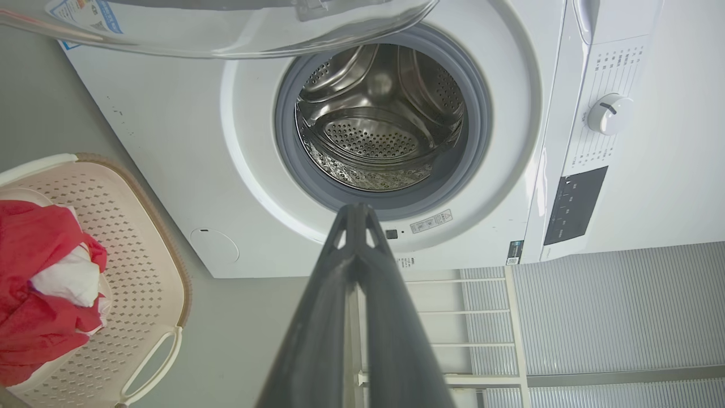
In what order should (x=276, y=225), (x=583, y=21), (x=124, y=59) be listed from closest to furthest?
(x=583, y=21) < (x=124, y=59) < (x=276, y=225)

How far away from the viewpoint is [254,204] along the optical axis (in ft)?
1.744

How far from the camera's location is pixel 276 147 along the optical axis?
47.9 cm

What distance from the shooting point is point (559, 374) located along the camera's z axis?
1353 millimetres

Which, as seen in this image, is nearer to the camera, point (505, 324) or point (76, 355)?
point (76, 355)

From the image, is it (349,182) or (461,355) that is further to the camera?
(461,355)

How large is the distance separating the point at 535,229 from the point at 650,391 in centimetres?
152.5

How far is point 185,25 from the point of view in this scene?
1.205ft

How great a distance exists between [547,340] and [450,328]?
0.489 meters

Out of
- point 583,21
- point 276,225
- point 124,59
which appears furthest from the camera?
point 276,225

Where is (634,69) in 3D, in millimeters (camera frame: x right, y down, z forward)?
(373, -170, 359)

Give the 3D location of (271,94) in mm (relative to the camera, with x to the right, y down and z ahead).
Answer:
(-137, -156, 431)

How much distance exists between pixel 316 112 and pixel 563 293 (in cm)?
151.6

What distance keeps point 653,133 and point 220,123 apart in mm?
697

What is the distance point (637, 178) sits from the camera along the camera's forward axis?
476mm

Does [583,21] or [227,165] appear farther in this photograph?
[227,165]

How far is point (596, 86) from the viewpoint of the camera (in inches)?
14.56

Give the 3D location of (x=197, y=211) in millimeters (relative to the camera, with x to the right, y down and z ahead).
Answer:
(-329, 34, 562)

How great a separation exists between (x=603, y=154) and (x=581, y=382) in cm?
150.4

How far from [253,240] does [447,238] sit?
1.303 ft

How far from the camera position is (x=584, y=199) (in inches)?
18.76

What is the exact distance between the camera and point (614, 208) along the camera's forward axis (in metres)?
0.514

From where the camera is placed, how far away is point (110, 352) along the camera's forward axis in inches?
15.42
